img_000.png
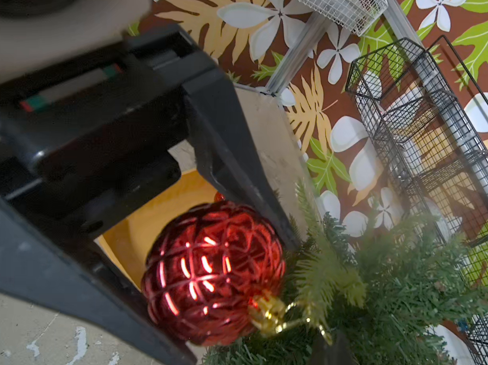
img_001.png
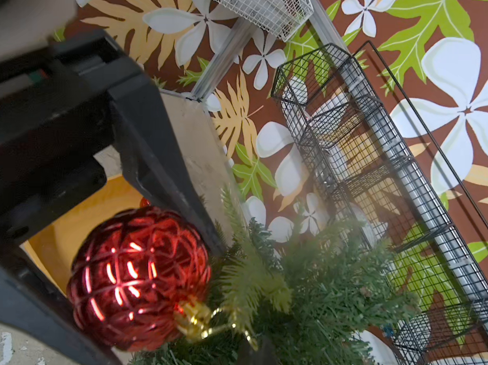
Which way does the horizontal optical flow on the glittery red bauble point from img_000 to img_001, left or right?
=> Left
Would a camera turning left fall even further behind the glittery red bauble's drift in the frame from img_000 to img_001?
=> No
